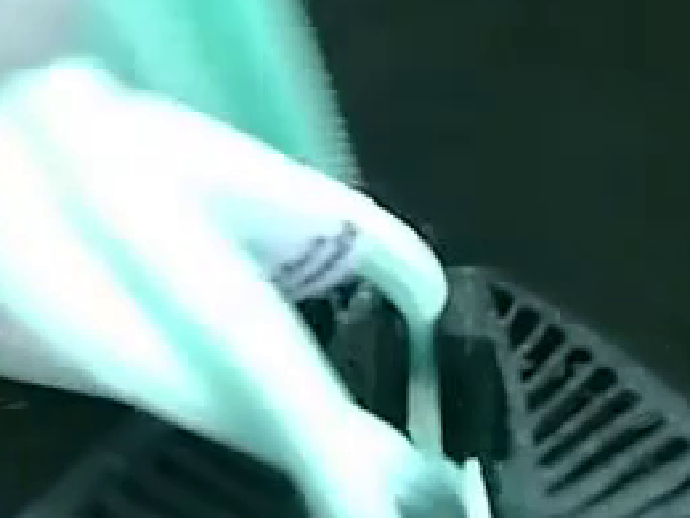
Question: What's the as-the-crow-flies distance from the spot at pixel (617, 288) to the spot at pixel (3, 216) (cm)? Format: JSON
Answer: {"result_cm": 16.0}

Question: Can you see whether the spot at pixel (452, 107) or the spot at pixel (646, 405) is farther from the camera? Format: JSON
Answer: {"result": "spot at pixel (452, 107)"}

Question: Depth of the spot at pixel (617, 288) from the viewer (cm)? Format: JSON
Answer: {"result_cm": 24.0}

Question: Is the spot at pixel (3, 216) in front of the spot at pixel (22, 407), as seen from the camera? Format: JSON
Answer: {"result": true}

